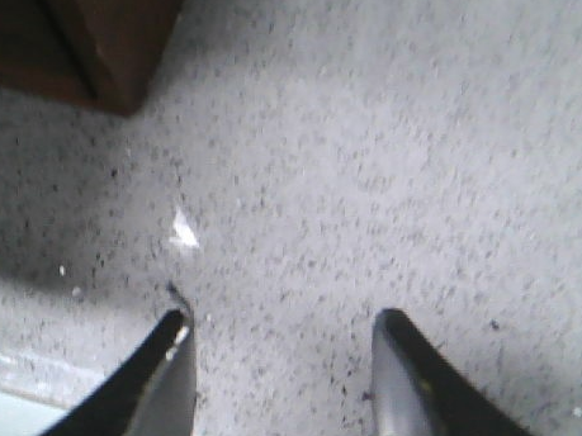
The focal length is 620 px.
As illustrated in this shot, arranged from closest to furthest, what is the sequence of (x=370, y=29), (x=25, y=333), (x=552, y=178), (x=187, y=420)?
1. (x=187, y=420)
2. (x=25, y=333)
3. (x=552, y=178)
4. (x=370, y=29)

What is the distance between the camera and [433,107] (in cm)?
27.0

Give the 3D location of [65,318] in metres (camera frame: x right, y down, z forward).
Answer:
(-0.085, 0.038, 0.239)

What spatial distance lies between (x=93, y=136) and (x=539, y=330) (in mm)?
196

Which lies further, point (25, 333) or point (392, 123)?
point (392, 123)

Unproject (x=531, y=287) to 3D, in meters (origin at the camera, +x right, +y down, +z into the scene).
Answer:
(0.093, 0.027, 0.244)

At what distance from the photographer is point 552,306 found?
242 mm

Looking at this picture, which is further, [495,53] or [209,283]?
[495,53]

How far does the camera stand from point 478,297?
24.2 centimetres

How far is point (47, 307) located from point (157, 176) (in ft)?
0.215

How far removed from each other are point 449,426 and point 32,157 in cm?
22.8

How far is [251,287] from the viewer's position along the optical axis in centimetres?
24.3

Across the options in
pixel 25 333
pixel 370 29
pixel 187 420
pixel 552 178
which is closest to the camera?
pixel 187 420

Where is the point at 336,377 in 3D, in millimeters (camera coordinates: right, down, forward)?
(17, 58, 231)

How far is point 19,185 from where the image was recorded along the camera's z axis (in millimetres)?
256

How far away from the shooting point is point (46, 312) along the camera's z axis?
0.239m

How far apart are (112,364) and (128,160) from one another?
8.2 centimetres

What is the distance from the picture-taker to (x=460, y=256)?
248 mm

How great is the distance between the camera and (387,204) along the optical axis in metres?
0.255

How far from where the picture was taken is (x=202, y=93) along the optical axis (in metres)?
0.271

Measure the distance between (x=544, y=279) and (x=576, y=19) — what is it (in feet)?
0.416

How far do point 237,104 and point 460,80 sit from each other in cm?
10.0

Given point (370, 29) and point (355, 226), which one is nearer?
point (355, 226)
